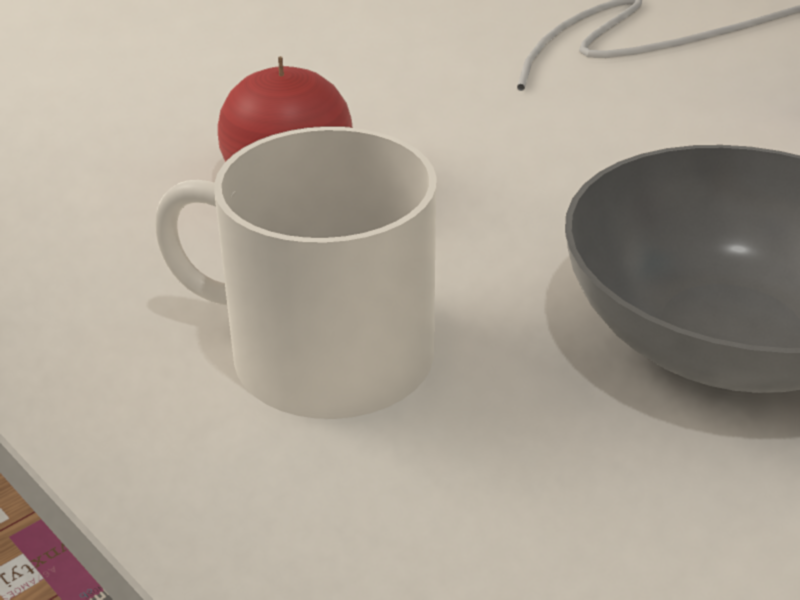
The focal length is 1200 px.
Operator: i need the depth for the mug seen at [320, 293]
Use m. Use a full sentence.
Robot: The z-distance from the camera to the mug seen at [320, 293] is 0.471 m.
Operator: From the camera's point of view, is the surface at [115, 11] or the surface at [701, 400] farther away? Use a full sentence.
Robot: When the surface at [701, 400] and the surface at [115, 11] are compared by camera distance, the farther is the surface at [115, 11].
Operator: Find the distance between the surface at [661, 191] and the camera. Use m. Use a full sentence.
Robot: In camera coordinates, the surface at [661, 191] has a depth of 0.590 m.
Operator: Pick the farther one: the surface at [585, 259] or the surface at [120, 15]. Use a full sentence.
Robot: Ranking the surface at [585, 259] and the surface at [120, 15] by depth, the farther comes out as the surface at [120, 15].
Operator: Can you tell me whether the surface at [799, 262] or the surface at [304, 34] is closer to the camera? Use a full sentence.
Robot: Between the surface at [304, 34] and the surface at [799, 262], the nearer to the camera turns out to be the surface at [799, 262].
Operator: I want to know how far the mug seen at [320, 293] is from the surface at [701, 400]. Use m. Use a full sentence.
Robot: The estimated distance from the surface at [701, 400] to the mug seen at [320, 293] is 0.175 m.
